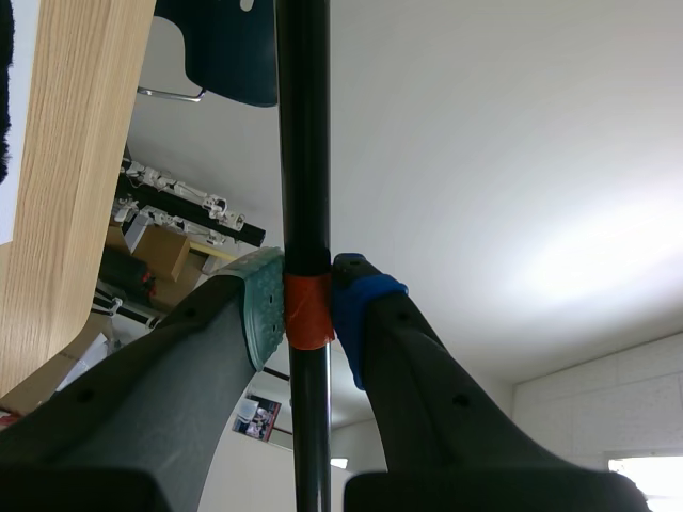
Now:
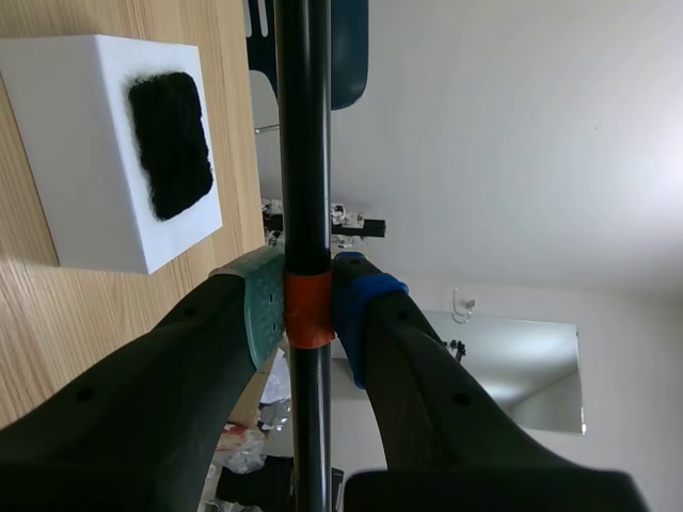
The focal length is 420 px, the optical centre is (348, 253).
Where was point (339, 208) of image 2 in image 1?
[220, 203]
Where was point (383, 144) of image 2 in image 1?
hidden
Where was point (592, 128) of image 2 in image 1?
[482, 212]
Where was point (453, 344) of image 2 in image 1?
hidden
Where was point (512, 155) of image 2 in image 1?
[407, 210]
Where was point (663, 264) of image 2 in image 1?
[496, 343]
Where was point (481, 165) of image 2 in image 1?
[376, 210]
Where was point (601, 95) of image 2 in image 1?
[498, 186]
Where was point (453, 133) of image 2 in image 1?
[359, 170]
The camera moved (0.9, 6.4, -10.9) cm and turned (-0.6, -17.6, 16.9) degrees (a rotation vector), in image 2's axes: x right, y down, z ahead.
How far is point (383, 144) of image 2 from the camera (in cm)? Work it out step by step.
Match in image 1: hidden, so can't triangulate
Depth ≈ 166.6 cm
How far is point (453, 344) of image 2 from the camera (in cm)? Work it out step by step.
Match in image 1: hidden, so can't triangulate
Depth ≈ 261.9 cm
